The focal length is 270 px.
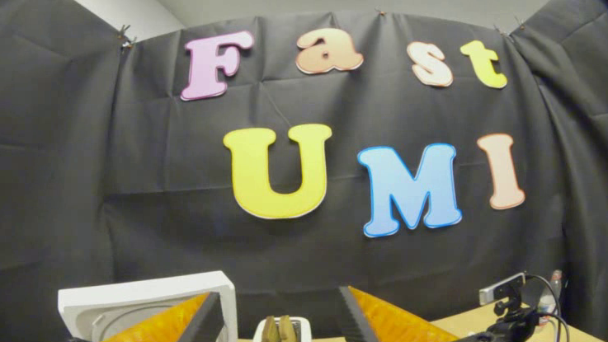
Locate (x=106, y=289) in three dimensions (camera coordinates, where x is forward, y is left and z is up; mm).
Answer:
(229, 243, -171)

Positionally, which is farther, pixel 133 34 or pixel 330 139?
pixel 133 34

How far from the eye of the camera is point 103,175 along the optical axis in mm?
776

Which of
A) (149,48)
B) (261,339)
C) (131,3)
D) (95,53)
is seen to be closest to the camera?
(261,339)

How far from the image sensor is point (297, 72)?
0.92m

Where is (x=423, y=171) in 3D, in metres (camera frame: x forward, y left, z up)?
(0.823, -0.405, -0.001)

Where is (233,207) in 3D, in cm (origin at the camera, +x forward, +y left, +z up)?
(81.5, 22.7, -13.3)

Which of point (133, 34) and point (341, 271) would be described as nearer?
point (341, 271)

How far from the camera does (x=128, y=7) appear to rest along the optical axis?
141.1 cm

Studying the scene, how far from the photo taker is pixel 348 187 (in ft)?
2.73

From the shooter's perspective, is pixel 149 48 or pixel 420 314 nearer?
pixel 420 314

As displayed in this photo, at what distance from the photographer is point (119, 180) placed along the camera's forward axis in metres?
0.79

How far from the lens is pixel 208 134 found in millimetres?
866

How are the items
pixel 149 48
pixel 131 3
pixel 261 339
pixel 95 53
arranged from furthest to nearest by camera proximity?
pixel 131 3 → pixel 149 48 → pixel 95 53 → pixel 261 339

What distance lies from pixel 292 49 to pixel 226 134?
1.546ft

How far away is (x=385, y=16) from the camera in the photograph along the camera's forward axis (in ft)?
3.13

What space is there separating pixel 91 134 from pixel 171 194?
42.1cm

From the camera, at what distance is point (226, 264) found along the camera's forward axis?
2.547 ft

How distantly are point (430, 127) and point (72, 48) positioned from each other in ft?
4.58

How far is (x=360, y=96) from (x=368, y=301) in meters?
0.88

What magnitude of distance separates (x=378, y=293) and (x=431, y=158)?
544mm

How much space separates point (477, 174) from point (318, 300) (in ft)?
2.45

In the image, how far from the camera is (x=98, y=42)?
2.444 ft
